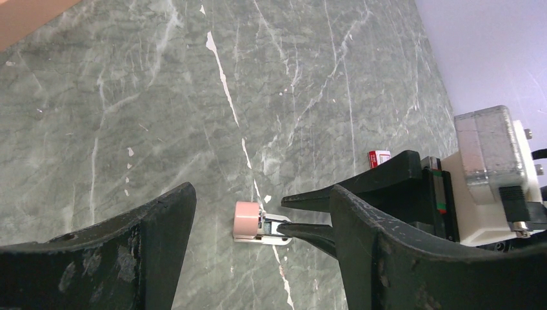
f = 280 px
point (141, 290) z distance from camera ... 89 millimetres.
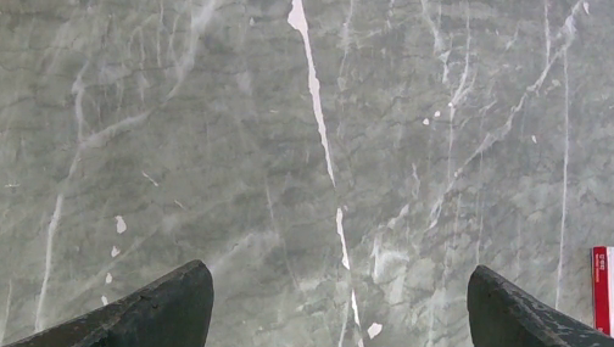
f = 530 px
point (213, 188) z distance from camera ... 237 millimetres.
